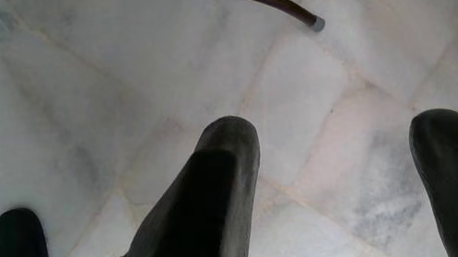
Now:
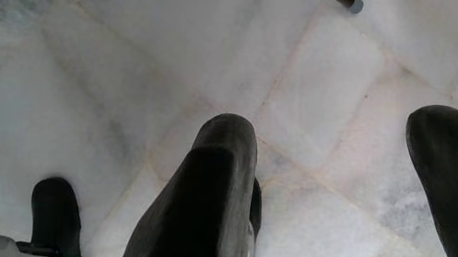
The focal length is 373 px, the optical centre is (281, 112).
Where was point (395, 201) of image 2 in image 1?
[366, 211]
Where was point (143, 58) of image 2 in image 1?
[109, 82]
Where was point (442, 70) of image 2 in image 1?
[403, 82]
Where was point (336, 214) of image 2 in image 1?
[309, 228]
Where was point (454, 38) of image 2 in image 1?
[412, 52]
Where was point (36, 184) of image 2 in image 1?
out of view
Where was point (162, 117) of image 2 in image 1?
[131, 141]
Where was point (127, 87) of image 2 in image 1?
[94, 112]
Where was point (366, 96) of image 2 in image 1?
[332, 110]
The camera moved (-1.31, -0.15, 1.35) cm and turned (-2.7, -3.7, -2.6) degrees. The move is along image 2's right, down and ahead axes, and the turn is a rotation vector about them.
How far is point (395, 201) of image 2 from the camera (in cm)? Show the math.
Match in image 1: (366, 211)
Lens distortion: small
Without the rotation = (366, 211) rotated by (2.7, 3.7, 2.6) degrees = (386, 198)
Parallax in x = 386 − 395 = -9 px, too small to triangulate
Depth by eye ≈ 65.3 cm
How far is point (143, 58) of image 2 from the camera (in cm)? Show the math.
Match in image 1: (109, 82)
Lens distortion: small
Without the rotation = (109, 82) rotated by (2.7, 3.7, 2.6) degrees = (138, 58)
Parallax in x = 138 − 143 = -5 px, too small to triangulate
Depth by eye ≈ 65.1 cm
